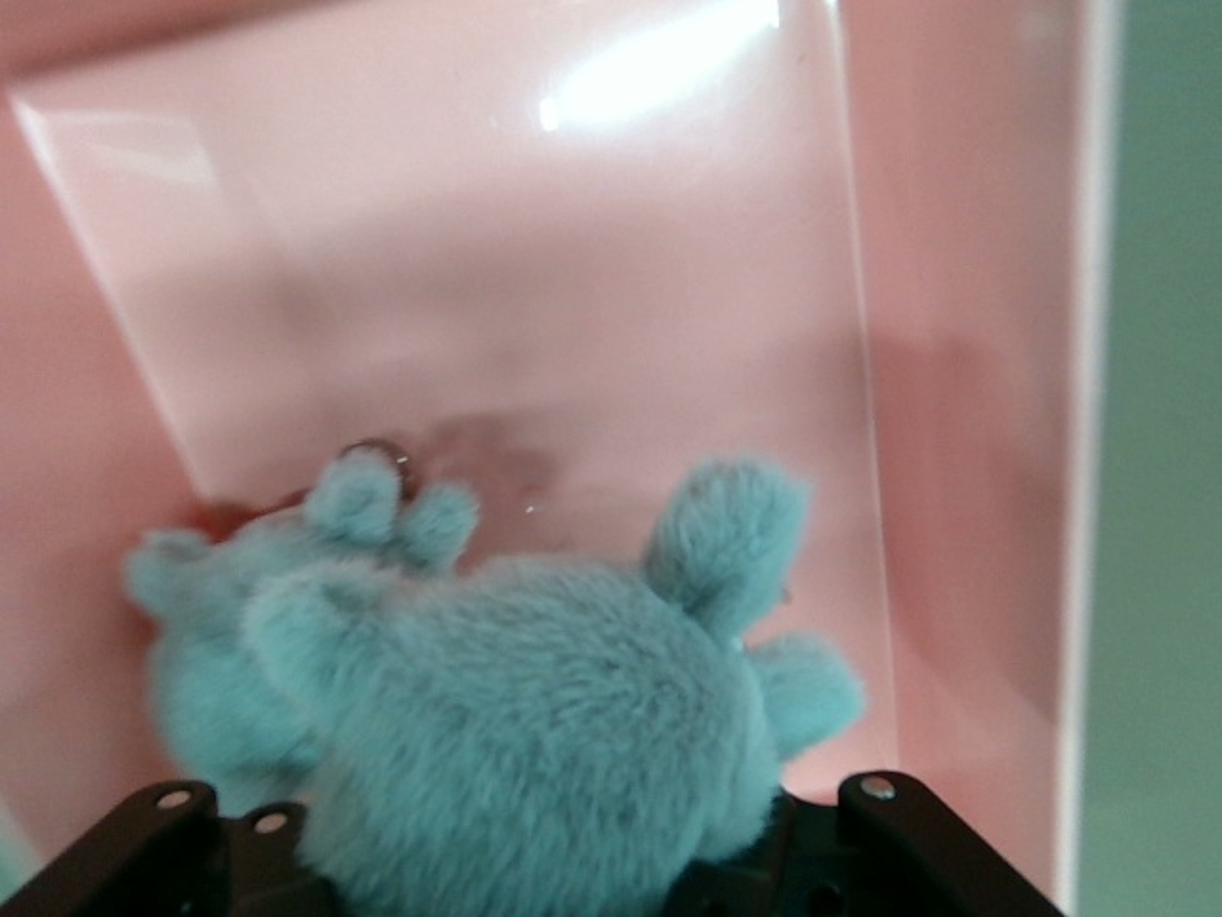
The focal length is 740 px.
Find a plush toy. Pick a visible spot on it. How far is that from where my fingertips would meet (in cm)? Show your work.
Where the fingertips would meet: at (567, 730), depth ≈ 16.4 cm
Plush toy: at (554, 730), depth ≈ 8.8 cm
Forward = object depth - fingertip depth = 8.8 - 16.4 = -7.6 cm
Right of the fingertips ≈ 0.3 cm
Down from the fingertips ≈ -2.7 cm
Distance = √(forward² + right² + down²) = √((-7.6)² + 0.3² + (-2.7)²) = 8.1 cm
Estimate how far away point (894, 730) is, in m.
0.276
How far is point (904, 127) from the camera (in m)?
0.163
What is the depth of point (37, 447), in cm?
19.4
